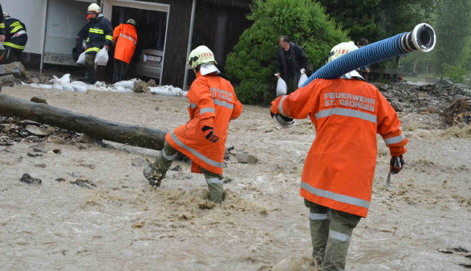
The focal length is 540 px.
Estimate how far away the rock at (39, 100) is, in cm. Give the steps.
Edges: (30, 99), (47, 102)
Actual span ≈ 27.5 cm
Apparent span = √((47 − 30)² + (102 − 99)²) = 17 px
Depth = focal length × actual span / apparent span = 540 × 27.5 / 17 = 873.5 cm
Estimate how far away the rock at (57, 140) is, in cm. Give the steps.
Edges: (47, 139), (65, 142)
Actual span ≈ 27.2 cm
Apparent span = √((65 − 47)² + (142 − 139)²) = 18 px
Depth = focal length × actual span / apparent span = 540 × 27.2 / 18 = 816.0 cm
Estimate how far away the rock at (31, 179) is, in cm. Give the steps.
Edges: (21, 176), (41, 183)
Actual span ≈ 23.8 cm
Apparent span = √((41 − 21)² + (183 − 176)²) = 21 px
Depth = focal length × actual span / apparent span = 540 × 23.8 / 21 = 612.0 cm
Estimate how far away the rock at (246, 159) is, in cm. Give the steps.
Edges: (235, 157), (258, 159)
Actual span ≈ 35.5 cm
Apparent span = √((258 − 235)² + (159 − 157)²) = 23 px
Depth = focal length × actual span / apparent span = 540 × 35.5 / 23 = 833.5 cm
